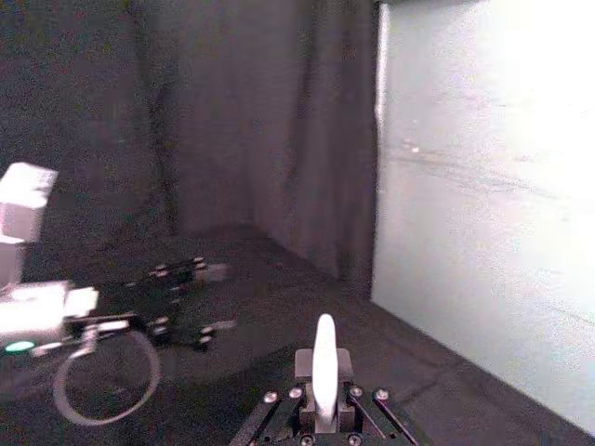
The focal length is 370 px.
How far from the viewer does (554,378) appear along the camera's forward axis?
66.6cm

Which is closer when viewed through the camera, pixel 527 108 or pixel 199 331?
pixel 199 331

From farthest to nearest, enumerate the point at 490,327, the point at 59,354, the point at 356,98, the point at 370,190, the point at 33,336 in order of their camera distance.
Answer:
1. the point at 370,190
2. the point at 356,98
3. the point at 490,327
4. the point at 59,354
5. the point at 33,336

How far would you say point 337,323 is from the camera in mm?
519

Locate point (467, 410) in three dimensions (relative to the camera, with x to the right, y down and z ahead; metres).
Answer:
(0.177, 0.194, 0.376)

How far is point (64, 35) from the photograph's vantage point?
618mm

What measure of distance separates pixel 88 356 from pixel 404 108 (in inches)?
29.21

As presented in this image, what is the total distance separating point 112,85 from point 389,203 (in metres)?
0.65

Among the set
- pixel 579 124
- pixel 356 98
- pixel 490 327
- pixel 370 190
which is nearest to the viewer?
pixel 579 124

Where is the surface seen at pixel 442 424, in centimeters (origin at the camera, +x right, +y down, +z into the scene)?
(14.7, 20.1, 36.4)

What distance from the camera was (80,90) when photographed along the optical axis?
0.66 meters

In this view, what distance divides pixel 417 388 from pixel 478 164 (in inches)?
18.37

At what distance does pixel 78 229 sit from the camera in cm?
73.2

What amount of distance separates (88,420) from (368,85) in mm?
768

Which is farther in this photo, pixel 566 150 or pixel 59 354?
pixel 566 150

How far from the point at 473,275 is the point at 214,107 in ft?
2.13

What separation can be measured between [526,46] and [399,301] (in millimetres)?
614

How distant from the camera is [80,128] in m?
0.68

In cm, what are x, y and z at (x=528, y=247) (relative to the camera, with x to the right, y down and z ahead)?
(41.7, 4.3, 65.4)

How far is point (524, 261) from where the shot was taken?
2.179 ft

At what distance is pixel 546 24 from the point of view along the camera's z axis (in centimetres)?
56.0

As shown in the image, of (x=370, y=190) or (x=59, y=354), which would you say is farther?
(x=370, y=190)

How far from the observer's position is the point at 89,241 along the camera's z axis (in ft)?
2.46
